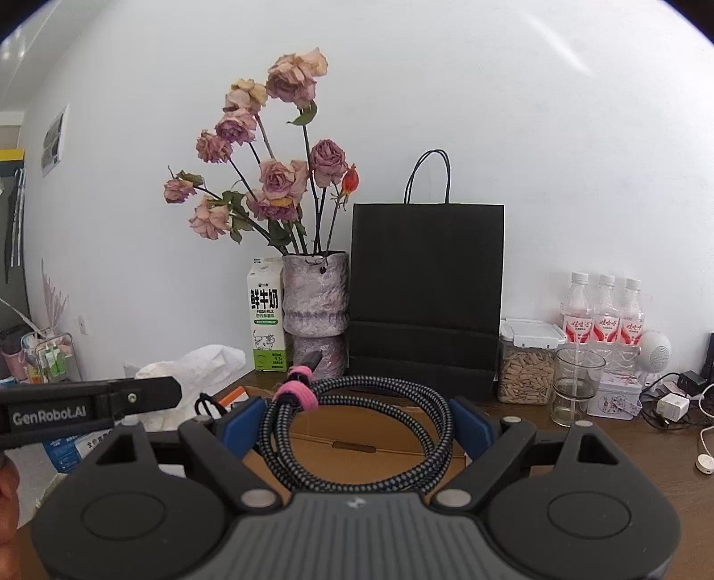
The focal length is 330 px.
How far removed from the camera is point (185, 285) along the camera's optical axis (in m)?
0.842

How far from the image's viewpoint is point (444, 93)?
0.514m

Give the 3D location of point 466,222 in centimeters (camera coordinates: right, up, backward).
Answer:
(16.6, 15.3, -47.6)

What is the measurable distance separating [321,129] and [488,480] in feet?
2.336

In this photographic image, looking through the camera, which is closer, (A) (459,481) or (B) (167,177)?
(A) (459,481)

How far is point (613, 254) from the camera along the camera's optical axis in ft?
1.582

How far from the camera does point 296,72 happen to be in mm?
311

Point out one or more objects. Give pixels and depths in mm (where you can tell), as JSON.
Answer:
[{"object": "seed jar", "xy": [527, 366], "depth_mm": 491}, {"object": "coiled black-and-white braided cable", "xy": [357, 428]}, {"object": "glass", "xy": [576, 384]}]

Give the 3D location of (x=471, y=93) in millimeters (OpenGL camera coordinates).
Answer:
(218, 438, -497)

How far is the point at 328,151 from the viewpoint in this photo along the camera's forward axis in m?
0.452

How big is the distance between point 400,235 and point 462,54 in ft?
1.375

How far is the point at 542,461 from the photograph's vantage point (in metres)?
0.078

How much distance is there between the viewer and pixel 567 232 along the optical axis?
50.9 cm

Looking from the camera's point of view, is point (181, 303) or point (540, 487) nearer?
point (540, 487)

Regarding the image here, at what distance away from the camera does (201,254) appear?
2.614 feet

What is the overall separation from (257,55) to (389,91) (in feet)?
1.248

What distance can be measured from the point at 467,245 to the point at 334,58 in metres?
0.514

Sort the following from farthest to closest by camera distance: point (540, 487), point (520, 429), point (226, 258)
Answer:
point (226, 258), point (520, 429), point (540, 487)
